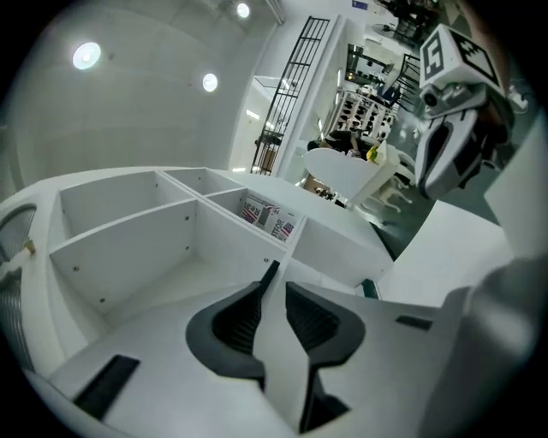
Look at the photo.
The distance from the camera to the point at column 165, row 258 is 13.0 inches.
The depth of the point at column 372, row 140 is 61.2 inches.
The 3D distance between the point at column 372, row 140 and the point at column 297, row 269 comes to 89.3 inches.
Of the point at column 291, row 141 and the point at column 216, row 186, the one with the larger depth is the point at column 291, row 141.
Along the camera's viewing axis, the point at column 337, row 265 is 23.4 inches out.
The distance from the camera to the point at column 338, row 289 is 23.2 inches.
The distance of the point at column 338, row 289 from the point at column 291, row 141 is about 181.4 inches.
